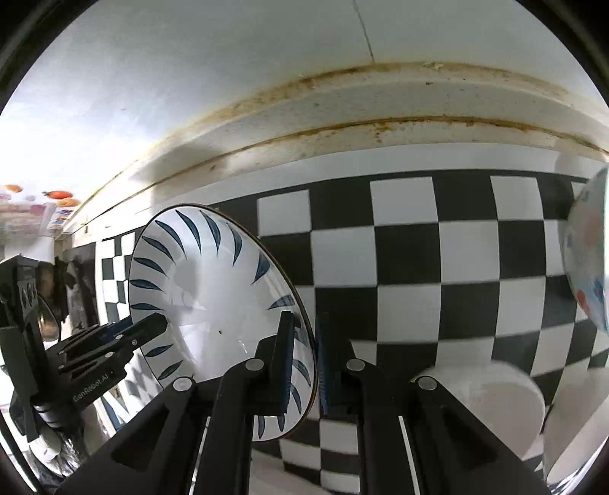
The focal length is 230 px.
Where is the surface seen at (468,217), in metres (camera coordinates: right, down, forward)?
(0.102, -0.025, 0.117)

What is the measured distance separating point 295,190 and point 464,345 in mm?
158

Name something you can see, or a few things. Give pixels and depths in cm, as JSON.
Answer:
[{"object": "plate", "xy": [213, 304], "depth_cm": 15.7}]

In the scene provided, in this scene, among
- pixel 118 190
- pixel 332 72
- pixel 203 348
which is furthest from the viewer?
pixel 118 190

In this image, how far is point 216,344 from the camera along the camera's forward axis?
16.4 centimetres

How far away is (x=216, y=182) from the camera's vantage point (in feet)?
0.627

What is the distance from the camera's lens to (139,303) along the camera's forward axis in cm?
17.2

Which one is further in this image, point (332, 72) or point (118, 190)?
point (118, 190)

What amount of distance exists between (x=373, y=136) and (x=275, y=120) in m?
0.068

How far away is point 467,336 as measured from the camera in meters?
0.118

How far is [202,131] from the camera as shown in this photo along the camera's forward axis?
0.483ft

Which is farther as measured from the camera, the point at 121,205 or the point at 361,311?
the point at 121,205

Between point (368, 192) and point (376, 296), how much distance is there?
0.066 metres

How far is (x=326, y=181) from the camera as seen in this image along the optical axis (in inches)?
6.01

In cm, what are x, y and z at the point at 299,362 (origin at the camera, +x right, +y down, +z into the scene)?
(-0.2, 6.2, 13.3)

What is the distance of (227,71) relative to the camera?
96 millimetres

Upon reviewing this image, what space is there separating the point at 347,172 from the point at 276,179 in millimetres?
53

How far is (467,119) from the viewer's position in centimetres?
10.9
